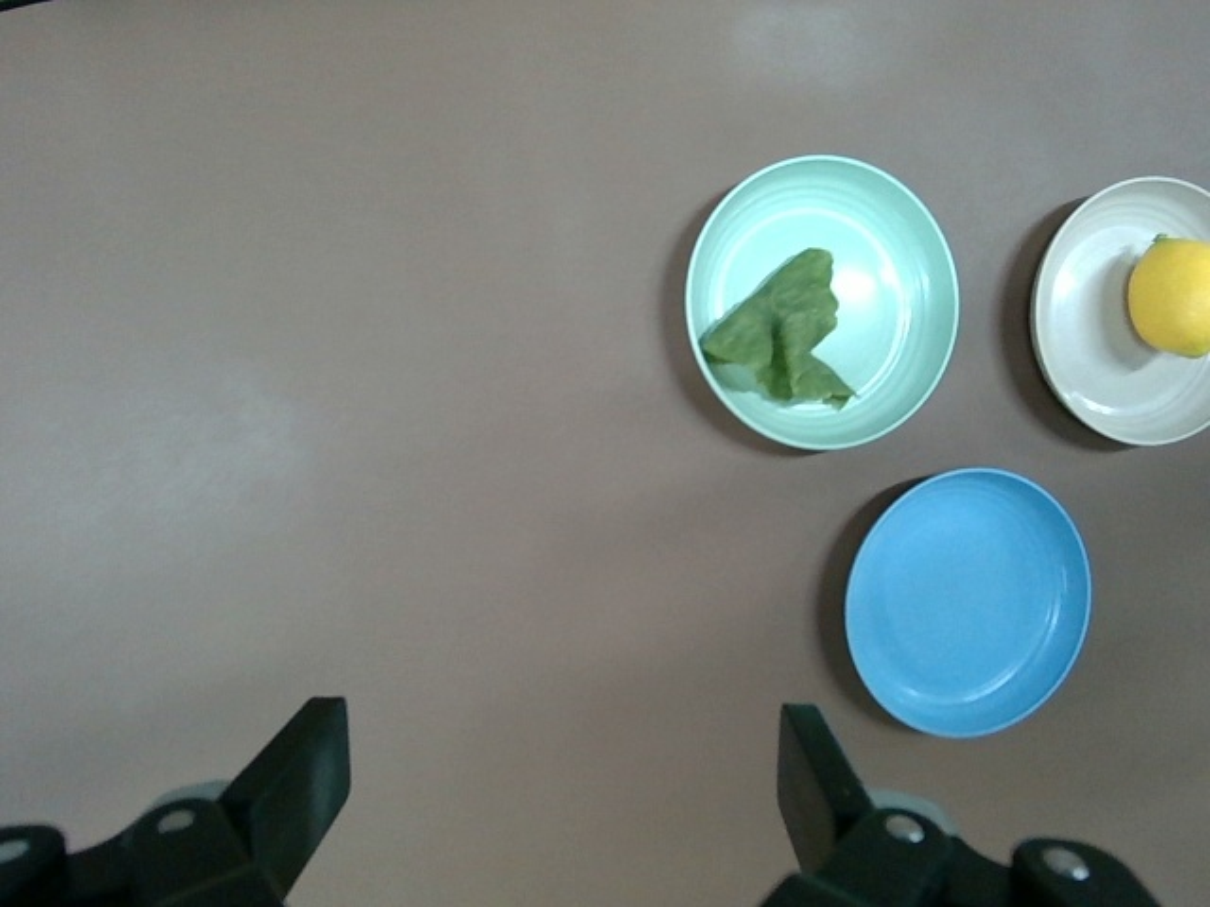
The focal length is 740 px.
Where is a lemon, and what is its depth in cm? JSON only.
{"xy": [1173, 299], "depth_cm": 51.8}
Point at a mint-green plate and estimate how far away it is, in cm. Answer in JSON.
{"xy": [906, 284], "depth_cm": 52.6}
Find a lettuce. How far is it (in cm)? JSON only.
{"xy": [781, 337], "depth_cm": 49.8}
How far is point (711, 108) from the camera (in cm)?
50.4
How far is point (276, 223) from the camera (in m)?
0.460
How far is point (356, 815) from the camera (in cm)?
48.5
